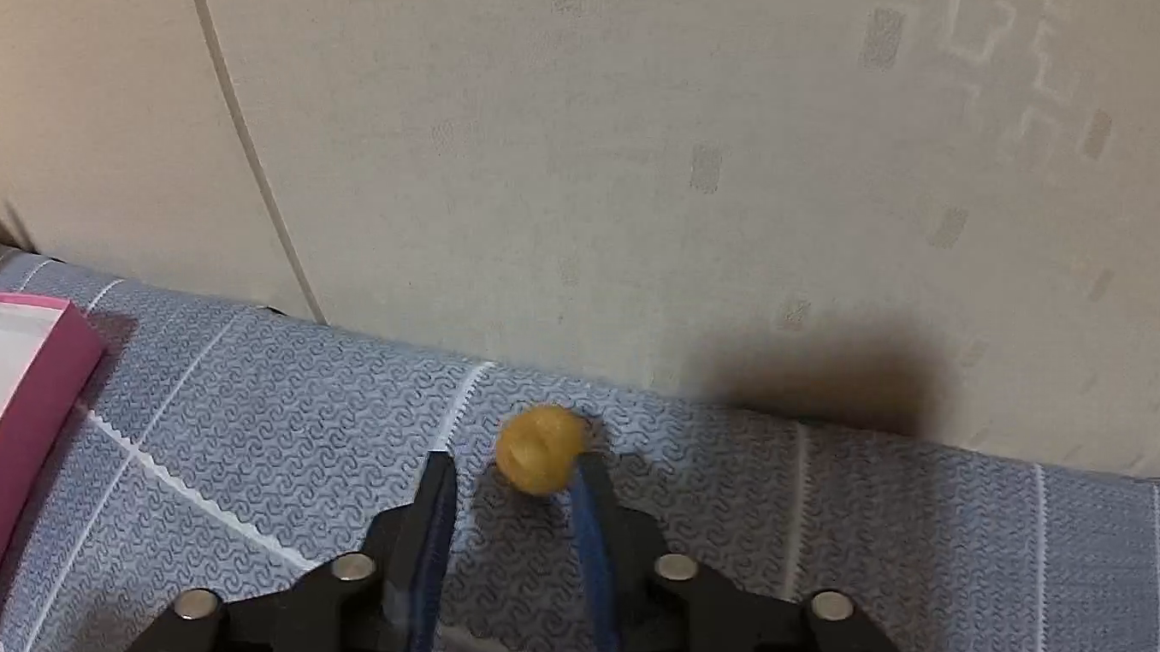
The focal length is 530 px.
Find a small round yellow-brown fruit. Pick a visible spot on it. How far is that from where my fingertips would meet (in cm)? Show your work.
Where the fingertips would meet: at (518, 470), depth ≈ 12.9 cm
Small round yellow-brown fruit: at (541, 448), depth ≈ 13.3 cm
Ahead = object depth − fingertip depth = 13.3 − 12.9 = 0.4 cm
Right of the fingertips ≈ 0.6 cm
Down from the fingertips ≈ -0.5 cm
Distance = √(ahead² + right² + down²) = √(0.4² + 0.6² + (-0.5)²) = 0.9 cm
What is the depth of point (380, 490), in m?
0.15
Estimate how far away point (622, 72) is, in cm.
10.5
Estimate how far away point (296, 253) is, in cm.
18.9
